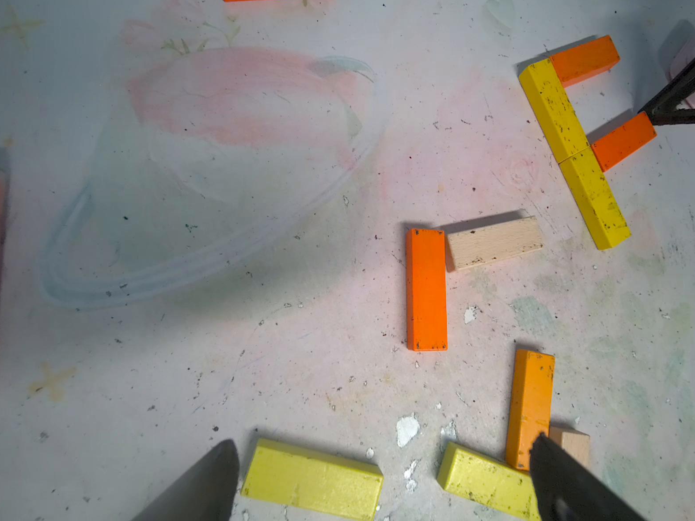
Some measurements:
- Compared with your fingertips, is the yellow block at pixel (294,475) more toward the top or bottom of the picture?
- bottom
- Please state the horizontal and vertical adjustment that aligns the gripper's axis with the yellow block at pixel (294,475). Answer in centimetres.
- left 5.9 cm, down 11.1 cm
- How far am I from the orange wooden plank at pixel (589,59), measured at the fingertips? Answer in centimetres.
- 37.4 cm
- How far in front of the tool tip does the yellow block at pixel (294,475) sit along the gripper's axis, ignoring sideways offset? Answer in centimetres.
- 5.5 cm
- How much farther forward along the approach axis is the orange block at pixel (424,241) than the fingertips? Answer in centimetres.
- 15.4 cm
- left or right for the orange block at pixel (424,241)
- right
